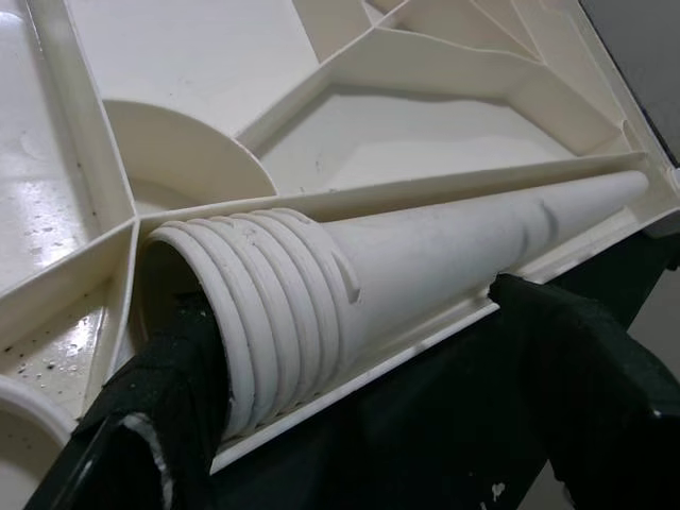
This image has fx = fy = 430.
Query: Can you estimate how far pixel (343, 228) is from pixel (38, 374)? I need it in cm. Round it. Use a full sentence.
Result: distance from pixel (38, 374) to pixel (343, 228) is roughly 7 centimetres
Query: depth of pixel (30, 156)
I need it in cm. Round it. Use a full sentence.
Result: The photo places pixel (30, 156) at a depth of 10 centimetres.
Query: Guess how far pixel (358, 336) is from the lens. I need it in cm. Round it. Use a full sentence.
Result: From the look of it, pixel (358, 336) is 9 centimetres from the camera.
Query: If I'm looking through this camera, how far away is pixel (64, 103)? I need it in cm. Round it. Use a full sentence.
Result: Seen from the camera, pixel (64, 103) lies at a depth of 11 centimetres.
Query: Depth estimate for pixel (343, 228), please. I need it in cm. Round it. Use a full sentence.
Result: The range from the camera to pixel (343, 228) is 10 centimetres.
